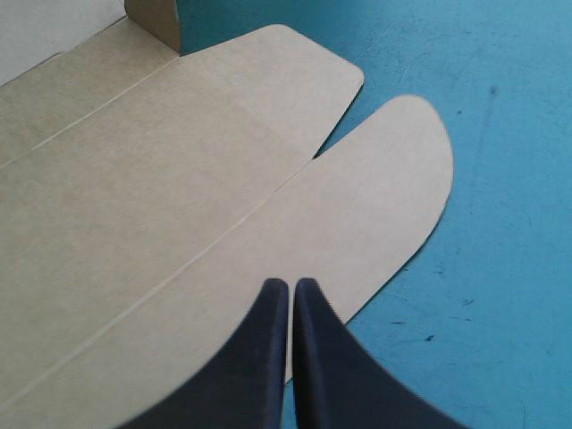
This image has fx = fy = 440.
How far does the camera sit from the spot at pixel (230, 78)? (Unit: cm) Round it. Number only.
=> 39
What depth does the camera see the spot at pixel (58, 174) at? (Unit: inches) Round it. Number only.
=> 13
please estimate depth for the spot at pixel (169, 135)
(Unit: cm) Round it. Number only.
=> 35
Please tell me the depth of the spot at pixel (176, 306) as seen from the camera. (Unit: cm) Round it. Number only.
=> 27
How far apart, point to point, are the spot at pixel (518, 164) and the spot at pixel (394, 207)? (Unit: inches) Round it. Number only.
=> 4
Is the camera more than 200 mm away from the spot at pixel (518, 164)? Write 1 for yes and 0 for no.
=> 1
